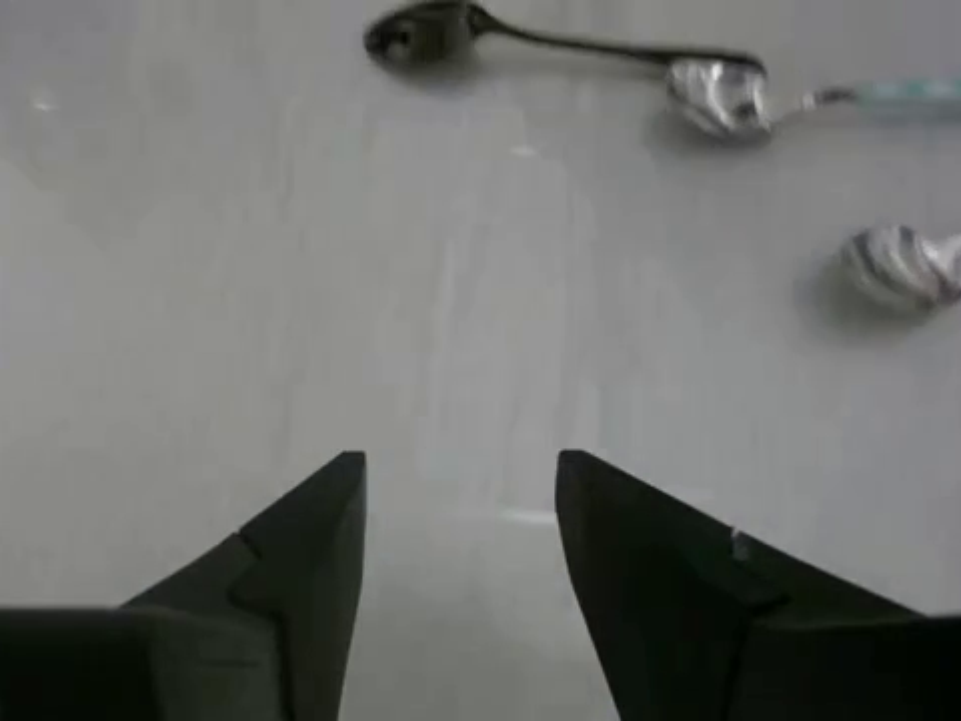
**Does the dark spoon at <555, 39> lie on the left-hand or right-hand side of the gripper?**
right

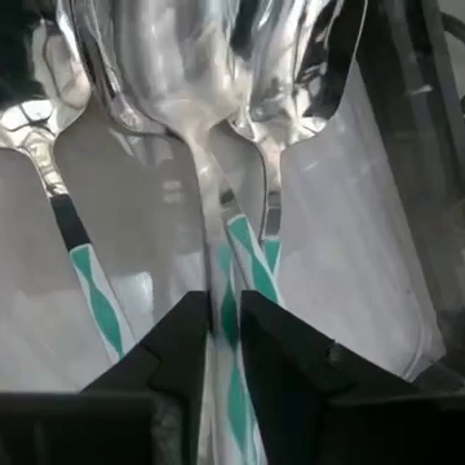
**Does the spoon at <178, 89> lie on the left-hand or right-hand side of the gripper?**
left

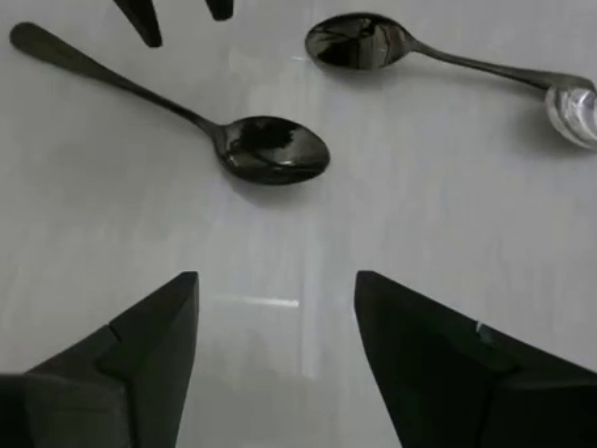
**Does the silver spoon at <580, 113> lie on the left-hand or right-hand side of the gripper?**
right

